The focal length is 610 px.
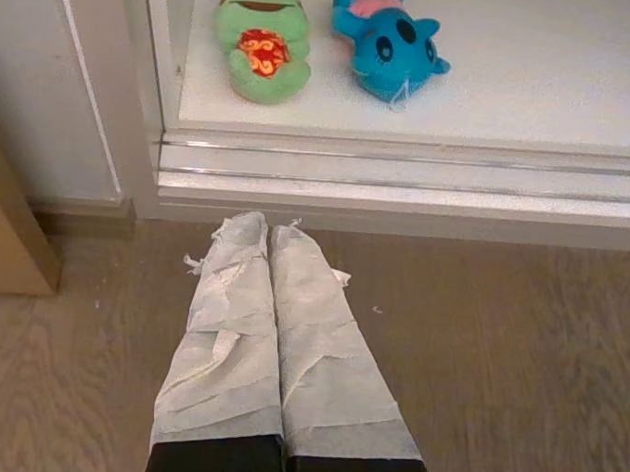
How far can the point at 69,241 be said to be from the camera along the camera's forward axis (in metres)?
0.754

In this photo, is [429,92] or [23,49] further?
[429,92]

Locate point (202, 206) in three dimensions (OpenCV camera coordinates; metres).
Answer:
(-0.147, -0.038, 0.772)

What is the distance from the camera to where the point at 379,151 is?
808mm

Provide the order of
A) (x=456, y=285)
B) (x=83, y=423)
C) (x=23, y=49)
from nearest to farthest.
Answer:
(x=23, y=49), (x=83, y=423), (x=456, y=285)

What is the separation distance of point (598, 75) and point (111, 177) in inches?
26.64

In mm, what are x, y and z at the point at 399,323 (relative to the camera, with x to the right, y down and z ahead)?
(101, 109, 774)

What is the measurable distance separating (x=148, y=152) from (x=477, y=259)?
17.61 inches

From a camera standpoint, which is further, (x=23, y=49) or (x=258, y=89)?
(x=258, y=89)

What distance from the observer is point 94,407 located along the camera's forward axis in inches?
26.03

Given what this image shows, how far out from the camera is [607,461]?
733 mm

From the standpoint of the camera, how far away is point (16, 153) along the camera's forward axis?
0.622 metres

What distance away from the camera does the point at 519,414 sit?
0.742 meters

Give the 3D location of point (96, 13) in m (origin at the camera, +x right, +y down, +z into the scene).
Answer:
(-0.180, -0.184, 0.478)

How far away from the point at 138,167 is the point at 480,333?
463mm

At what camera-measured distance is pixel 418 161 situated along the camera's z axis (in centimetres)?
81.0

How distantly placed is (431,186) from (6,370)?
57.1cm

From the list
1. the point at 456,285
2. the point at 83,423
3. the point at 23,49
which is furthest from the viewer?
the point at 456,285

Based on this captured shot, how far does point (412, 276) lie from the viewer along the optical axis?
80.8cm

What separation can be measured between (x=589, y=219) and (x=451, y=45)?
0.299 metres

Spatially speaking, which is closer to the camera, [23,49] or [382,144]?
[23,49]

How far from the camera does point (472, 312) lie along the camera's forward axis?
79.7cm
